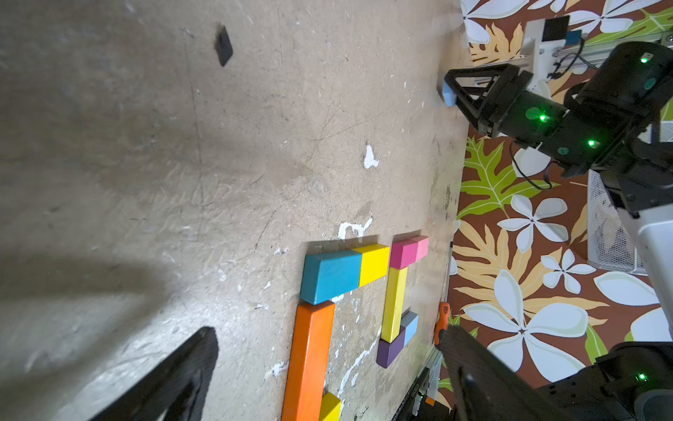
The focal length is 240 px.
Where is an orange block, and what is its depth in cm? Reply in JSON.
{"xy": [309, 355], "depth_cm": 16.5}
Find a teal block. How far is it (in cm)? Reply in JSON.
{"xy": [330, 279], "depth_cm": 17.4}
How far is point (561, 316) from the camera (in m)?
0.580
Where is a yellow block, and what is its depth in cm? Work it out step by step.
Position in the image: (377, 252)
Edge pixels: (370, 245), (376, 279)
Apparent size = sqrt((376 - 370)**2 + (279 - 245)**2) = 35 px
True size ~ 3.5 cm
Distance from the camera = focal length * true size / apparent size = 240 * 3.5 / 35 = 24.0 cm
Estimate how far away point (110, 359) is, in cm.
8.9
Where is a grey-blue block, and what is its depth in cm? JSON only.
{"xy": [410, 319], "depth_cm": 37.2}
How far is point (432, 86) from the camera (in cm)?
35.7
